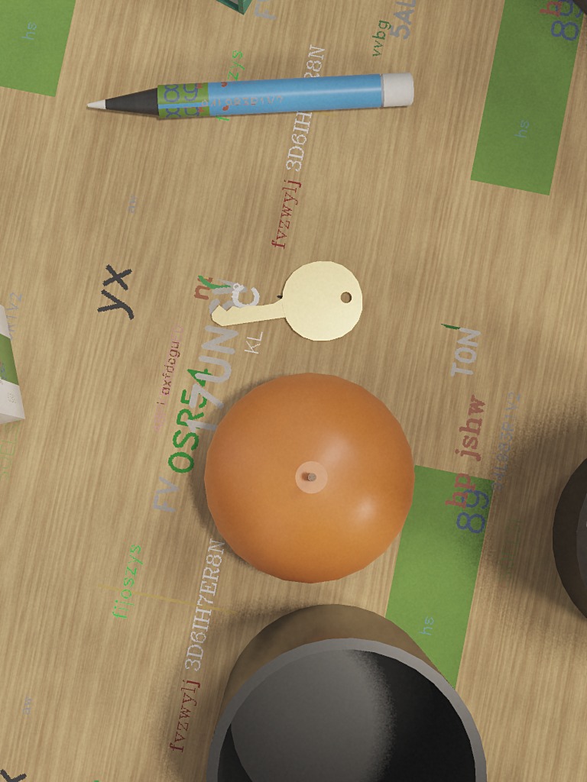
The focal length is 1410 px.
From the viewpoint of this photo, the key at (307, 303) is 486 mm away.
Pixel (320, 268) and pixel (184, 769) are 177 mm apart.
The marker at (267, 95) lies at a distance from the key at (307, 303) of about 72 mm.
The depth of the marker at (267, 95) is 482 mm.
The picture puts pixel (404, 369) at a depth of 488 mm.
